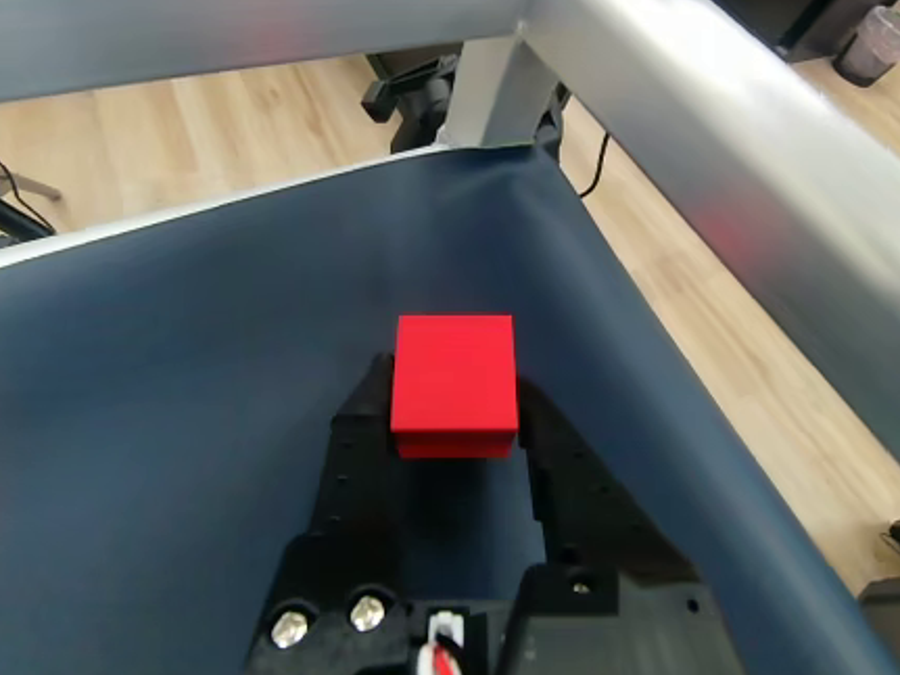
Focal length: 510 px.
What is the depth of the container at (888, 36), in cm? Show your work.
Real size ≈ 22.3 cm
Opposite edges: (858, 28), (894, 64)
Apparent size = √((894 - 858)² + (64 - 28)²) = 51 px
Depth = focal length · real size / apparent size = 510 · 22.3 / 51 = 223.0 cm
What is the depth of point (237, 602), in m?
0.115
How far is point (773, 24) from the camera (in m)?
2.334
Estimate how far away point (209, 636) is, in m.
0.110
